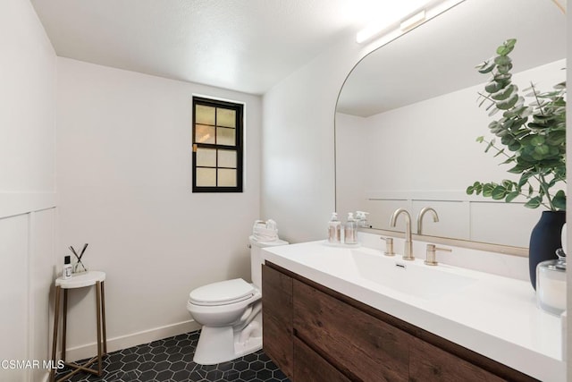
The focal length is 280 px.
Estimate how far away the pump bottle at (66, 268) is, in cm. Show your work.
Opposite edges: (68, 254), (66, 278)
True size ≈ 16.4 cm
Apparent size = √((68 − 66)² + (278 − 254)²) = 24 px
Depth = focal length × true size / apparent size = 280 × 16.4 / 24 = 191.3 cm
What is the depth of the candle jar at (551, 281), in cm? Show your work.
Opposite edges: (557, 249), (557, 314)
True size ≈ 17.4 cm
Apparent size = 314 − 249 = 65 px
Depth = focal length × true size / apparent size = 280 × 17.4 / 65 = 75.0 cm
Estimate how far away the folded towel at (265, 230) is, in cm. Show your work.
Opposite edges: (252, 230), (278, 230)
True size ≈ 21.7 cm
Apparent size = 278 − 252 = 26 px
Depth = focal length × true size / apparent size = 280 × 21.7 / 26 = 233.7 cm
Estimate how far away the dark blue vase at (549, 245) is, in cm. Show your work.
Opposite edges: (548, 210), (535, 289)
True size ≈ 24.4 cm
Apparent size = √((548 − 535)² + (289 − 210)²) = 80 px
Depth = focal length × true size / apparent size = 280 × 24.4 / 80 = 85.4 cm
